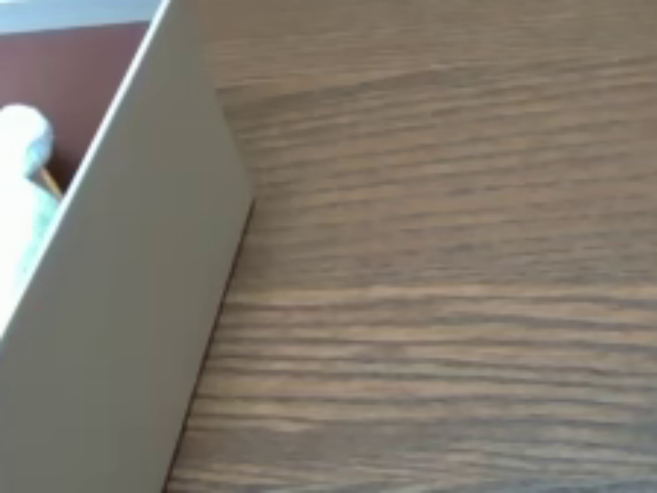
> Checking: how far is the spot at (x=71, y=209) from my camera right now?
The spot at (x=71, y=209) appears at a camera distance of 0.229 metres.
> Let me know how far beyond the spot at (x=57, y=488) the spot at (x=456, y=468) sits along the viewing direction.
In this image, the spot at (x=456, y=468) is behind the spot at (x=57, y=488) by roughly 0.042 metres.
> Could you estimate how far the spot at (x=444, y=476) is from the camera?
The distance between the camera and the spot at (x=444, y=476) comes out to 0.262 metres.
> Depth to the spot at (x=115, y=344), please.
The camera is separated from the spot at (x=115, y=344) by 0.249 metres.
